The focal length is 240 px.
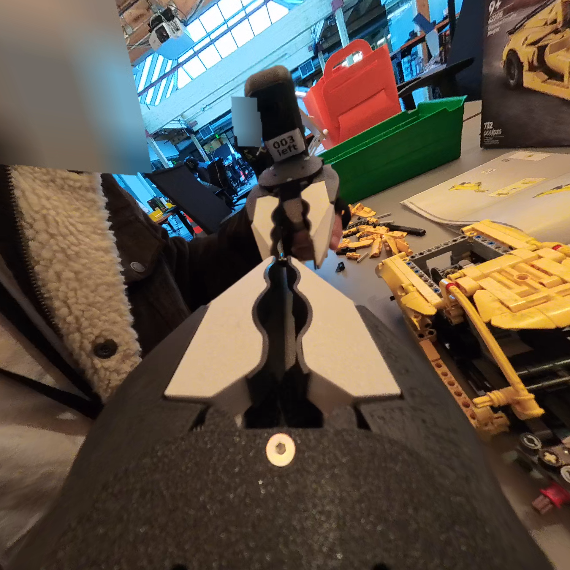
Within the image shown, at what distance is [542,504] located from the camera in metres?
0.109

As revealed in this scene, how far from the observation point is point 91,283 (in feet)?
0.704

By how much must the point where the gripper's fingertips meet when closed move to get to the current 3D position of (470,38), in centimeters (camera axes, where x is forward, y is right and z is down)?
(83.2, 76.5, -99.9)

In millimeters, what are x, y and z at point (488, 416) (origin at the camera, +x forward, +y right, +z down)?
(132, 112, 73)

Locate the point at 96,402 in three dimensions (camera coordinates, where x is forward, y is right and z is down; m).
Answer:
(0.216, -0.171, 0.106)

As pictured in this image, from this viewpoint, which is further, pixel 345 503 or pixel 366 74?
pixel 366 74

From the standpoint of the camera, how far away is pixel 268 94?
21.2 cm

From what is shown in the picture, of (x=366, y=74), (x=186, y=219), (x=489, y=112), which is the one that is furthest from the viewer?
(x=186, y=219)

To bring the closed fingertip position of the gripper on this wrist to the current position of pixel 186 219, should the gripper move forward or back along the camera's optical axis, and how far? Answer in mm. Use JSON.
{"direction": "forward", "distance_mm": 3014}

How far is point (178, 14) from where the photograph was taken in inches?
139.85

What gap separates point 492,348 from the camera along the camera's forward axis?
130 millimetres

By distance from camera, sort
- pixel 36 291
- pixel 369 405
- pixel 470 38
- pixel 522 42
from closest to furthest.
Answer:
pixel 369 405
pixel 36 291
pixel 522 42
pixel 470 38

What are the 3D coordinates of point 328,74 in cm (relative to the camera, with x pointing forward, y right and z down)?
(86.0, 15.6, -75.7)

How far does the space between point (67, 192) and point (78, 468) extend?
245 mm

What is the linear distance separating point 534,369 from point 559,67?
0.448 meters

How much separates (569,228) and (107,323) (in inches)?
16.65

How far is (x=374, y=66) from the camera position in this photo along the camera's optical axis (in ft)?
2.758

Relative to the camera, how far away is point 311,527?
0.040 metres

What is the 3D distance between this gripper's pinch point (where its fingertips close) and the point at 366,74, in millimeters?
1052

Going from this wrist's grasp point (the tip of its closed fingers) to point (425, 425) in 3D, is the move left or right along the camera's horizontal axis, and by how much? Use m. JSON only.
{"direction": "right", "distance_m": 0.035}

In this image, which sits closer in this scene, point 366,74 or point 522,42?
point 522,42

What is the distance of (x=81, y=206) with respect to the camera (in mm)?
215

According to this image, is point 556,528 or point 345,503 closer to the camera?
point 345,503

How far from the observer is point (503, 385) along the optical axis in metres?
0.154

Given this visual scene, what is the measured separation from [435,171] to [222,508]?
0.612 meters

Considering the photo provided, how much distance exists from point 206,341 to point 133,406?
26 mm

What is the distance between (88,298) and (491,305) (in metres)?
0.304
